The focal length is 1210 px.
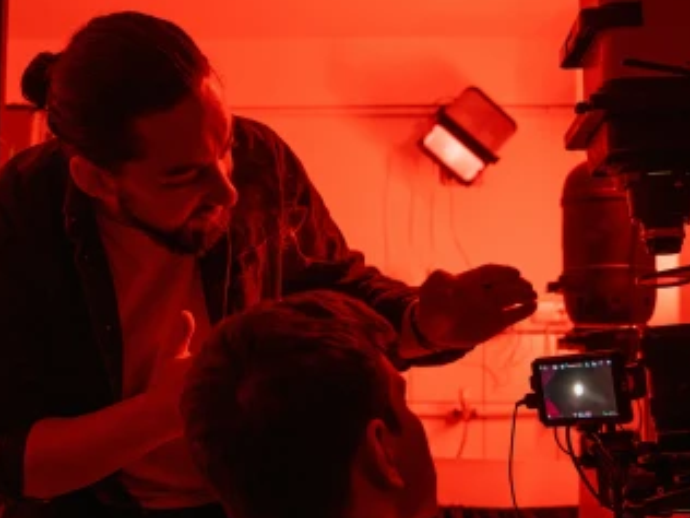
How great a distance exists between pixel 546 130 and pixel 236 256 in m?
3.63

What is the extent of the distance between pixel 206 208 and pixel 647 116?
0.45m

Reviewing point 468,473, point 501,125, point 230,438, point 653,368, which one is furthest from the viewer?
point 501,125

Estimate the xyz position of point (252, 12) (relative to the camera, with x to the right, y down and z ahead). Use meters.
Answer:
(-0.35, -0.92, 4.52)

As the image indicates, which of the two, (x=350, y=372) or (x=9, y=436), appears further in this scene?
(x=9, y=436)

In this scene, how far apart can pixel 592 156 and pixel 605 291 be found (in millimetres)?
979

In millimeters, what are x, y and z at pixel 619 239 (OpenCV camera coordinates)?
(492, -35, 2221)

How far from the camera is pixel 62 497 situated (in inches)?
50.7

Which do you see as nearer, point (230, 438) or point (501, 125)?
point (230, 438)

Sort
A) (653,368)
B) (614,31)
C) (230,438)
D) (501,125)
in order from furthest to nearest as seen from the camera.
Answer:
(501,125)
(653,368)
(614,31)
(230,438)

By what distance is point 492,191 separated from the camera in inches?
188

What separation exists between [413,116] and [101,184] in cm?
365

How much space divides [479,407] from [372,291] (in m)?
3.22

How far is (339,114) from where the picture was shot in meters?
4.85

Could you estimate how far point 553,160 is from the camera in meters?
4.78

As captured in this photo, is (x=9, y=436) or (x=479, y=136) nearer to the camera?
(x=9, y=436)

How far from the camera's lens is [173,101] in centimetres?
120

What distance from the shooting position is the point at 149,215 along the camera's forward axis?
1268mm

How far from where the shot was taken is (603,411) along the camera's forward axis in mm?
1502

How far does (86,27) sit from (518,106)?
3.71m

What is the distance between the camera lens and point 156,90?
1.19 metres

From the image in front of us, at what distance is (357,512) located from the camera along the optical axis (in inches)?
33.5

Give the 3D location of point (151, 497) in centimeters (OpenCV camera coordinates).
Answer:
(-21, 26, 129)
